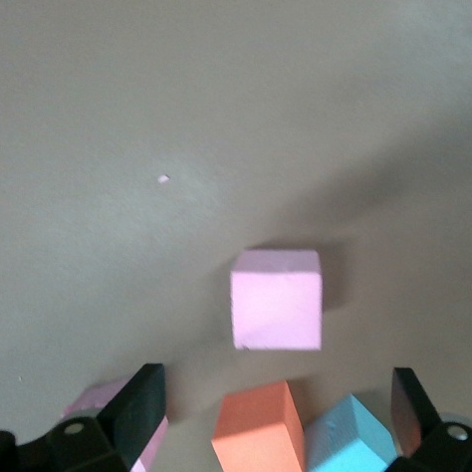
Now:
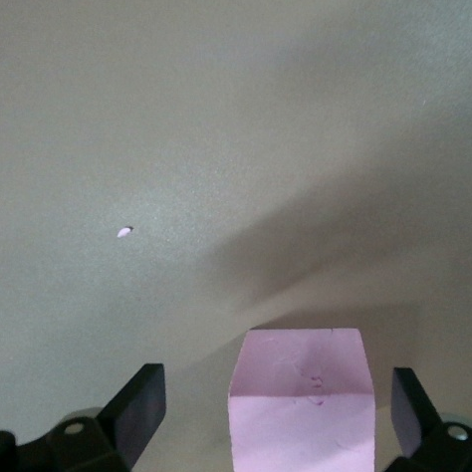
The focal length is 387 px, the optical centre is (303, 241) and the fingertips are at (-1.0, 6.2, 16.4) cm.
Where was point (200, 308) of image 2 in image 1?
[211, 233]
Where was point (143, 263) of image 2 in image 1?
[173, 200]
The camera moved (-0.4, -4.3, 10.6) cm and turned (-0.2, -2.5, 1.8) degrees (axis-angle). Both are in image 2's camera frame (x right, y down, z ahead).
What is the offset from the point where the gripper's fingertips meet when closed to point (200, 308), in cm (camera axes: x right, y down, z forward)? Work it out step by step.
Same point in image 1: (211, 233)
Lens distortion: small
Corrected for the turn = (211, 233) rotated by (0.2, 2.5, -1.8) degrees = (228, 234)
Disparity in y = 234 - 308 = -74 px
Pixels from centre = 234 - 241 = -7 px
Depth = (focal length * move down - pixels from centre * move ahead) / disparity = (387 * (-4.3) - (-7) * 10.6) / (-74) = (-1664.1 - (-74.2)) / (-74) = -1589.9 / (-74) = 21.5 cm
Right of the camera = (x - centre x) * depth / focal length = (200 - 303) * 21.5 / 387 = -5.7 cm
Down from the camera = (y - centre y) * depth / focal length = (308 - 241) * 21.5 / 387 = 3.7 cm
From the fingertips = (right, down, depth) - fingertips = (-5.7, 3.7, 21.5) - (-1.0, 6.2, 16.4) = (-4.7, -2.5, 5.1) cm
Between the fingers? no
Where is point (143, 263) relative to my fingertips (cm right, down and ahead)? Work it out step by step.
Same point in image 1: (173, 200)
Lens distortion: small
Corrected for the turn = (173, 200) rotated by (0.2, 2.5, -1.8) degrees = (190, 203)
Disparity in y = 203 - 263 = -60 px
Pixels from centre = 203 - 241 = -38 px
Depth = (focal length * move down - pixels from centre * move ahead) / disparity = (387 * (-4.3) - (-38) * 10.6) / (-60) = (-1664.1 - (-402.8)) / (-60) = -1261.3 / (-60) = 21.0 cm
Right of the camera = (x - centre x) * depth / focal length = (143 - 303) * 21.0 / 387 = -8.7 cm
Down from the camera = (y - centre y) * depth / focal length = (263 - 241) * 21.0 / 387 = 1.2 cm
From the fingertips = (right, down, depth) - fingertips = (-8.7, 1.2, 21.0) - (-1.0, 6.2, 16.4) = (-7.7, -5.0, 4.6) cm
Between the fingers? no
